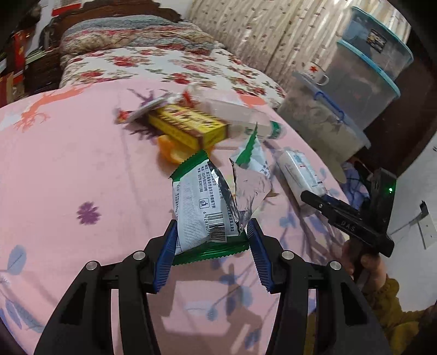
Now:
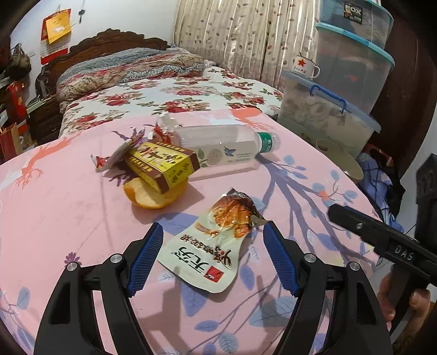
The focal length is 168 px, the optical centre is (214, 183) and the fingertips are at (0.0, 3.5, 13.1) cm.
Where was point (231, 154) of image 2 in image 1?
[248, 133]
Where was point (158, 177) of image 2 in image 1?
[198, 136]
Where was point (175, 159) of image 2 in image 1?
[212, 124]
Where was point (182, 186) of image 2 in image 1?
[209, 150]
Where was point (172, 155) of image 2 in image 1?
[208, 121]
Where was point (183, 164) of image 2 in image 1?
[220, 130]
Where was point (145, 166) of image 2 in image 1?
[182, 125]
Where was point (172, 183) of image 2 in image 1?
[207, 145]
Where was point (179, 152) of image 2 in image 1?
[214, 119]
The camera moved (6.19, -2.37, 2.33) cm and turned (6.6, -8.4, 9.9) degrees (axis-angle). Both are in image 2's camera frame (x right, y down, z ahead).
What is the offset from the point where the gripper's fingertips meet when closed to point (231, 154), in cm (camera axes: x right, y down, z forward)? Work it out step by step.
Match in image 1: (248, 133)
Lens distortion: small
Without the rotation = (248, 133) rotated by (-6.6, 8.4, -9.9) degrees = (265, 145)
Parallax in x = 265 - 231 = 34 px
Pixels from centre = 265 - 214 = 51 px
Depth = (focal length · move right - pixels from centre · move ahead) / parallax = (168 · 6.19 - 51 · 2.33) / 34 = (1039.92 - 118.83) / 34 = 921.09 / 34 = 27.1 cm
Right of the camera ≈ 2.9 cm
Down from the camera ≈ -4.7 cm
From the fingertips = (right, down, depth) - fingertips = (2.9, -4.7, 27.1) - (0.0, 3.5, 13.1) = (2.9, -8.2, 14.0) cm
Between the fingers? no
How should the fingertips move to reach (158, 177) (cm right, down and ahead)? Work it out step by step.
Match in image 1: (198, 136)
Lens distortion: small
Without the rotation = (198, 136) rotated by (-6.6, 8.4, -9.9) degrees = (217, 158)
Parallax in x = 217 - 158 = 59 px
Pixels from centre = 217 - 214 = 3 px
Depth = (focal length · move right - pixels from centre · move ahead) / parallax = (168 · 6.19 - 3 · 2.33) / 59 = (1039.92 - 6.99) / 59 = 1032.93 / 59 = 17.5 cm
Right of the camera ≈ -6.1 cm
Down from the camera ≈ -0.7 cm
From the fingertips = (right, down, depth) - fingertips = (-6.1, -0.7, 17.5) - (0.0, 3.5, 13.1) = (-6.1, -4.2, 4.4) cm
Between the fingers? no
